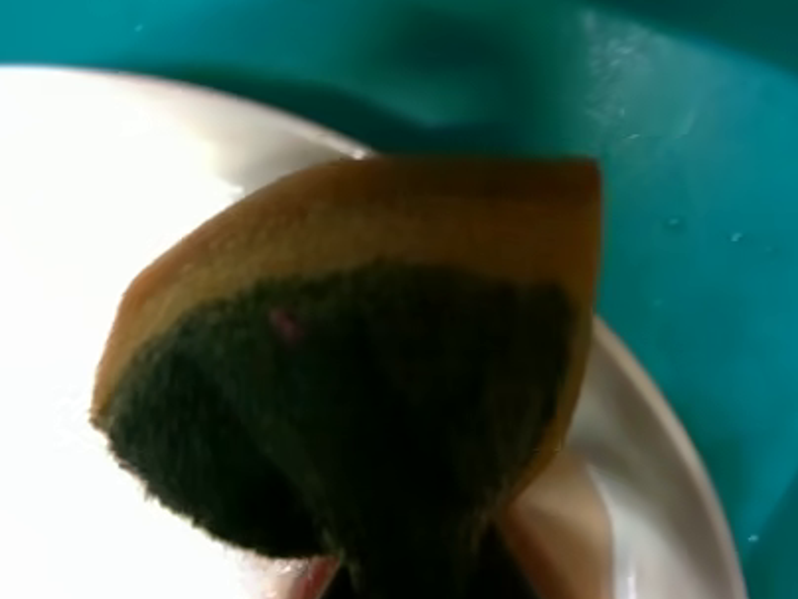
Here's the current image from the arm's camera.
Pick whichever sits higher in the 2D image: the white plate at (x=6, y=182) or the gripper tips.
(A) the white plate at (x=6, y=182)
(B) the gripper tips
A
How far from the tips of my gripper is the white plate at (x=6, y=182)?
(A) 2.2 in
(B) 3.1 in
B
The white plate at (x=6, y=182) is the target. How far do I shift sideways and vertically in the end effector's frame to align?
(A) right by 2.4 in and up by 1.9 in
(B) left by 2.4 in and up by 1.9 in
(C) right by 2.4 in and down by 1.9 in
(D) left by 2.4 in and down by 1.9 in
B
